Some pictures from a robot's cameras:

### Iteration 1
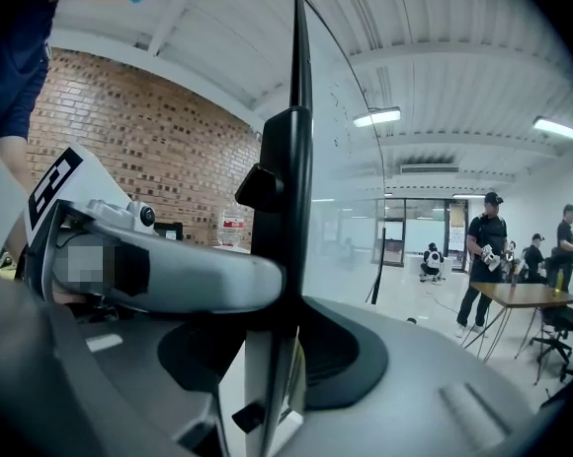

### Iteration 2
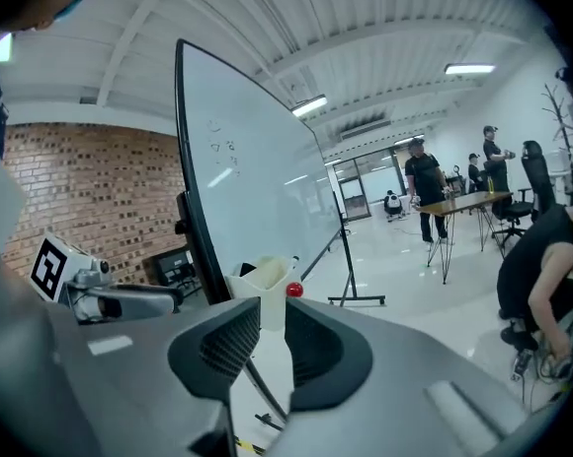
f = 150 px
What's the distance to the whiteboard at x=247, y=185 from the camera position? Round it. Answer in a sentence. In camera coordinates, the whiteboard at x=247, y=185 has a depth of 0.35 m.
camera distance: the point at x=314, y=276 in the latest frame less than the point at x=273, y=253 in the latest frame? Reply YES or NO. NO.
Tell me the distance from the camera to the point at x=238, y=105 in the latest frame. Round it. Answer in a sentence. Relative to the camera, the point at x=238, y=105 in the latest frame sits at a depth of 0.37 m.
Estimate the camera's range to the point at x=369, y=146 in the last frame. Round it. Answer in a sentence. The point at x=369, y=146 in the last frame is at a depth of 3.58 m.
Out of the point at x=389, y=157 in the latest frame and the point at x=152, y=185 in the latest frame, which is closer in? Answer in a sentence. Looking at the point at x=389, y=157 in the latest frame and the point at x=152, y=185 in the latest frame, what sits nearer the lens is the point at x=152, y=185 in the latest frame.
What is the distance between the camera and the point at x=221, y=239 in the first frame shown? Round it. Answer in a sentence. The point at x=221, y=239 in the first frame shown has a depth from the camera of 1.18 m.
